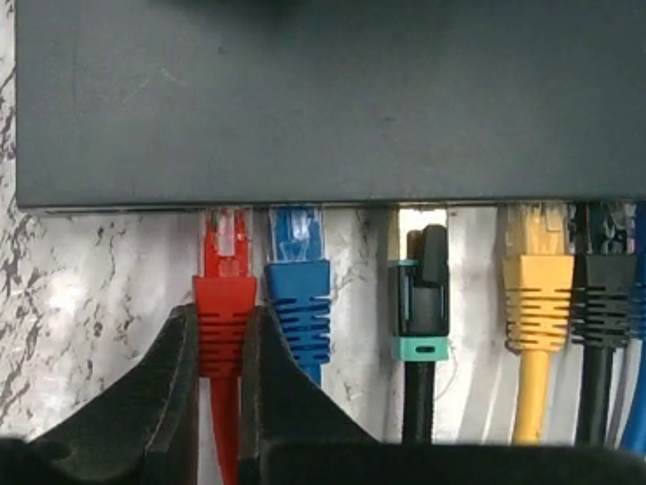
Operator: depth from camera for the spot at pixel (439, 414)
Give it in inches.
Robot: 6.6
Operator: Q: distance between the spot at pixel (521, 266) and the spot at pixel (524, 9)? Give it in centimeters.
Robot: 5.6
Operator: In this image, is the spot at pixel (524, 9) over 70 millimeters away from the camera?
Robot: Yes
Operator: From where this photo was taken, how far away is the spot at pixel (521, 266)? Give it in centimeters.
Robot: 15.8
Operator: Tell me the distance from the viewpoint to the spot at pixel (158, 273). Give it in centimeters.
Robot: 15.5
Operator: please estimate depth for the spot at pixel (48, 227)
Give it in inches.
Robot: 5.9
